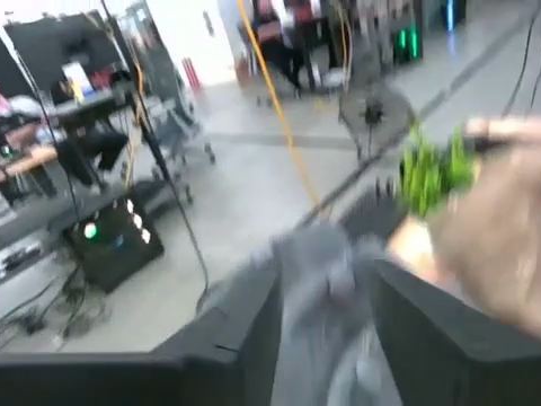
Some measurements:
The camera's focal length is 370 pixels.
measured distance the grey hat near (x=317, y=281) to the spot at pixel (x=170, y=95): 3.69 m
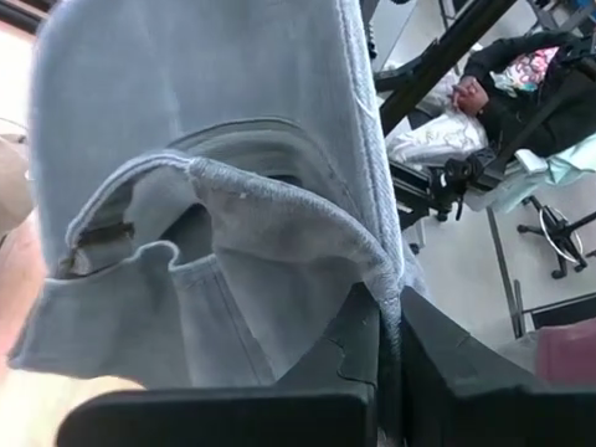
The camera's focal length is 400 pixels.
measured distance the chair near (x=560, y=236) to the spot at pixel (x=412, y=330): 3.29 m
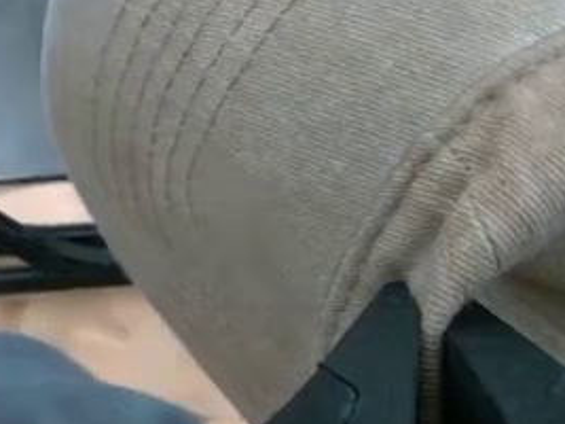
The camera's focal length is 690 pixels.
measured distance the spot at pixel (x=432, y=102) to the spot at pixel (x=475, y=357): 0.04 m
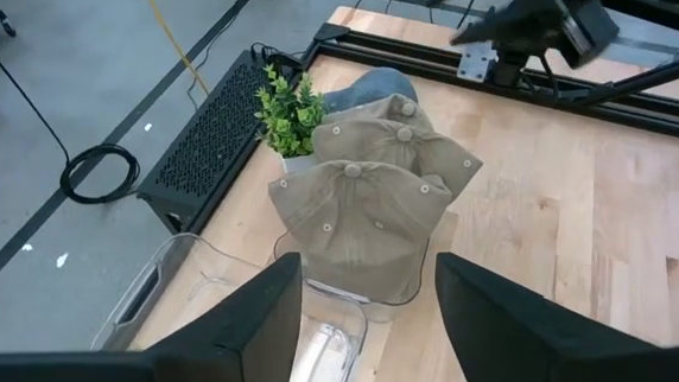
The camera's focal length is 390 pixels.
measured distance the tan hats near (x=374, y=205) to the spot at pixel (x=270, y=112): 0.23 m
